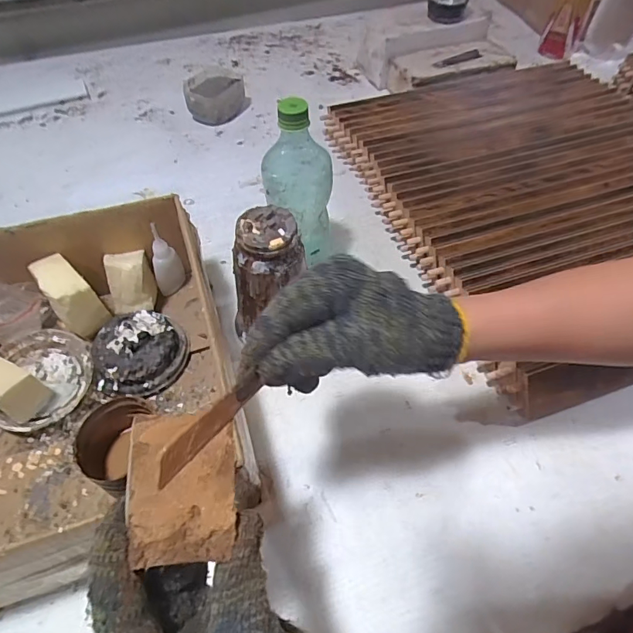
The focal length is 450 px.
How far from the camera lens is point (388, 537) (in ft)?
1.309

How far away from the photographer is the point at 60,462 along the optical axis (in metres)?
0.430

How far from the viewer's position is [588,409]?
1.535 feet

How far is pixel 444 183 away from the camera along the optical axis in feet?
2.007

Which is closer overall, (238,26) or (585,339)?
(585,339)

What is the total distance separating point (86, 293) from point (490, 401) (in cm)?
43.1

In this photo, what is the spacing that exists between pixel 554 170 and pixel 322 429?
486 millimetres

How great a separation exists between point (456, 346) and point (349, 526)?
0.728 feet

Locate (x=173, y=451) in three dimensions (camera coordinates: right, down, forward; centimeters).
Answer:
(-6.9, 6.5, 21.8)

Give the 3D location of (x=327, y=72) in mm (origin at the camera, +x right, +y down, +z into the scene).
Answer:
(22, -487, 904)

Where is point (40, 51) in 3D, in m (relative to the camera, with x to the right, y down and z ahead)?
(-0.610, -0.586, 1.001)

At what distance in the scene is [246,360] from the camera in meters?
0.250

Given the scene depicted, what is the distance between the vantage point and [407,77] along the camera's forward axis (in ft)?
2.503

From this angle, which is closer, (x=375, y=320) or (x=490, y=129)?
(x=375, y=320)

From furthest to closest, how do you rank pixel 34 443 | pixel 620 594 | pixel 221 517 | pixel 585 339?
1. pixel 34 443
2. pixel 620 594
3. pixel 585 339
4. pixel 221 517

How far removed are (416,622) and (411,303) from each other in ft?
0.895

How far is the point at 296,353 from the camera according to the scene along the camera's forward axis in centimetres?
25.0

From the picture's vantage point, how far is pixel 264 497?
37.4 centimetres

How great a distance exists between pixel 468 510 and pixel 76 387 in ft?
1.331

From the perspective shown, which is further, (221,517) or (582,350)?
(582,350)

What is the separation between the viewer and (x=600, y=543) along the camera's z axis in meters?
0.398

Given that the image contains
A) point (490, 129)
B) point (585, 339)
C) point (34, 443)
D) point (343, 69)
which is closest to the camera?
point (585, 339)

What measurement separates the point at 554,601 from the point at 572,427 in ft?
0.535
